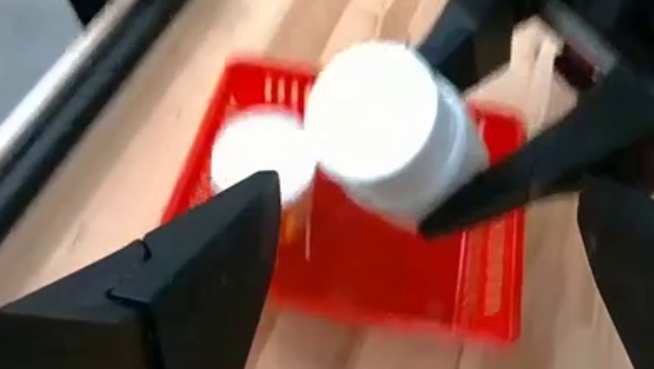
Operator: To increase the gap between the pill bottle seen at [394, 137] and the white cap seen at [261, 141] by moving only the pill bottle seen at [394, 137], do I sweep it left or right in the image?
Robot: right
Operator: If the white cap seen at [261, 141] had been mistakenly moved to exactly where the pill bottle seen at [394, 137] is, which way would it need to go back in the image, right or left?
Robot: left
